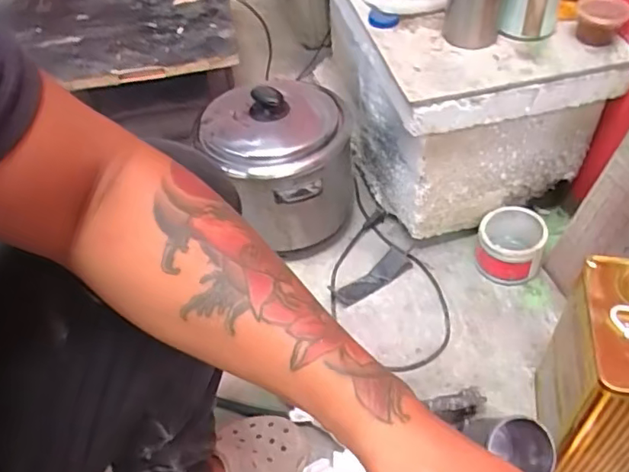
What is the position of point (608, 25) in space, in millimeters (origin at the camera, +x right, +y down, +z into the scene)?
(390, -279, 735)

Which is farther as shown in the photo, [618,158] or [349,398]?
[618,158]

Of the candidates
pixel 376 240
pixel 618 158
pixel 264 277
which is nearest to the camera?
pixel 264 277

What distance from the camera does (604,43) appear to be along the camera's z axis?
757mm

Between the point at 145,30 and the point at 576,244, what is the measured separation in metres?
0.778

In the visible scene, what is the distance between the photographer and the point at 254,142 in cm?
87.1

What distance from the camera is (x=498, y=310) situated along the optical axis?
863 mm

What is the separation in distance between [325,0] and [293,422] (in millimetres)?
942

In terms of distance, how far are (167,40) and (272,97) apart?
0.773 ft

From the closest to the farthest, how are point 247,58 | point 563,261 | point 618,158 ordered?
1. point 618,158
2. point 563,261
3. point 247,58

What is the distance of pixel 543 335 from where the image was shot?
32.38 inches

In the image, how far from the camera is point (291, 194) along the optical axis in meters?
0.837

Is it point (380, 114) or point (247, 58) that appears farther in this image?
point (247, 58)

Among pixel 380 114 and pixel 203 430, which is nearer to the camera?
pixel 203 430

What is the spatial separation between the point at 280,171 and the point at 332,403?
1.977 feet

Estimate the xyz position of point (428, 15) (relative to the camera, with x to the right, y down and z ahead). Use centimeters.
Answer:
(16.6, -31.7, 81.4)

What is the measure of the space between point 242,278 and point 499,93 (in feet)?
1.791

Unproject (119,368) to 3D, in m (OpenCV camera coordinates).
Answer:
(-0.137, 0.094, 0.399)

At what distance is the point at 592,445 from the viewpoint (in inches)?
23.55

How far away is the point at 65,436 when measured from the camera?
386mm

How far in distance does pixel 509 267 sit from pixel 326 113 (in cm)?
38.0

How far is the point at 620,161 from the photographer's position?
755mm

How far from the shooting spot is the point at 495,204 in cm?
91.1
